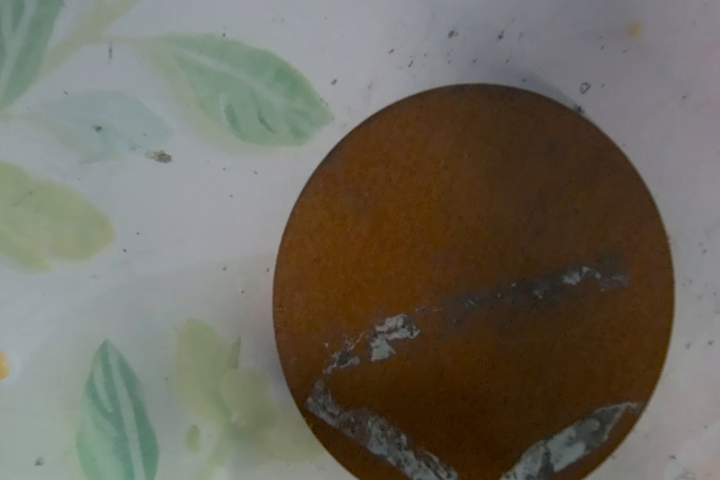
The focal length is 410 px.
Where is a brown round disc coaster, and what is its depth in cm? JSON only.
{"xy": [475, 270], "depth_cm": 11.4}
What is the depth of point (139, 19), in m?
0.117
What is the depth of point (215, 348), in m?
0.120
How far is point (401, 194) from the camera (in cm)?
11.4
